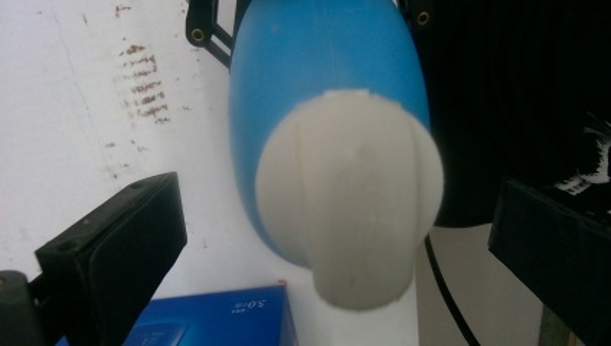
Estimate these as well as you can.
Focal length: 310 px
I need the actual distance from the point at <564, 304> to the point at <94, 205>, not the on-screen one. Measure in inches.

14.8 inches

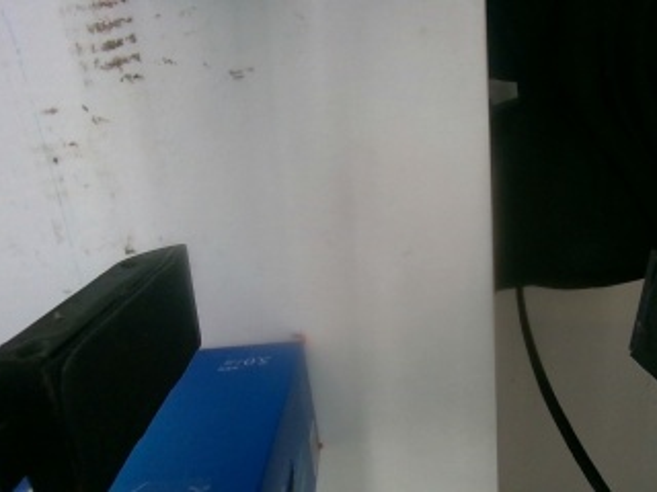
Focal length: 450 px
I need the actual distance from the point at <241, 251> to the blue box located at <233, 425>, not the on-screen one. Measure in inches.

4.9 inches

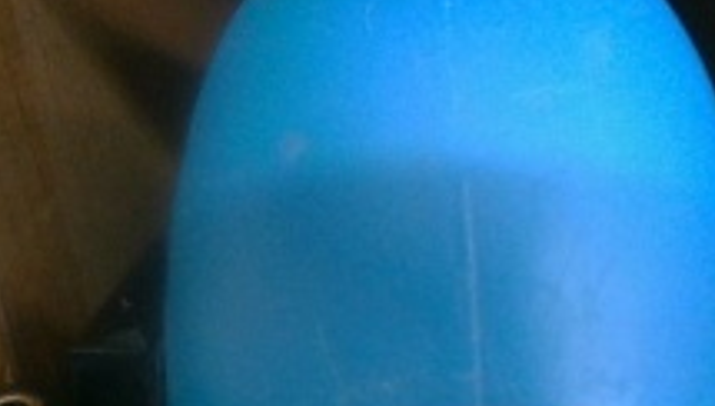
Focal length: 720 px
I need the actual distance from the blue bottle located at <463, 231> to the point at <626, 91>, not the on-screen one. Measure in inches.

0.9 inches

